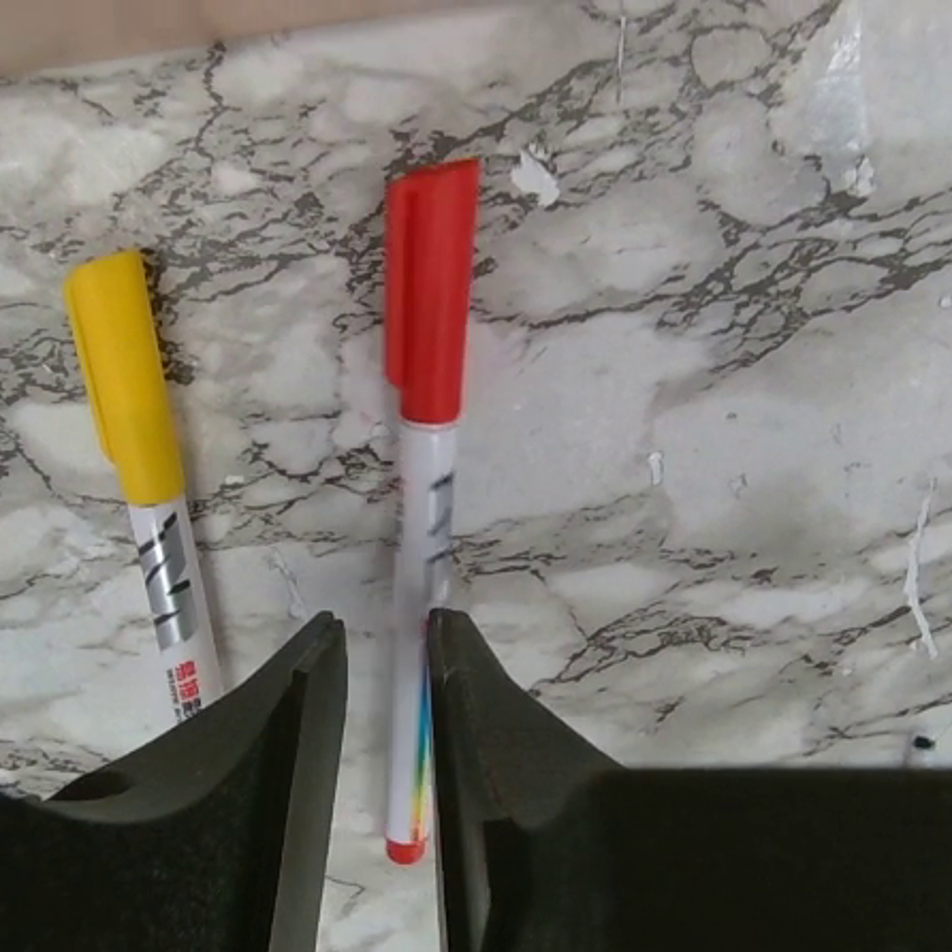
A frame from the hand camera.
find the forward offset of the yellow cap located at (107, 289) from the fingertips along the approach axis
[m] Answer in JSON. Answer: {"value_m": 0.030}
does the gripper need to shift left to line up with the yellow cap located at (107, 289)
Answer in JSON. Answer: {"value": true}
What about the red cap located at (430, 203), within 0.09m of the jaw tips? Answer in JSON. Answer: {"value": true}
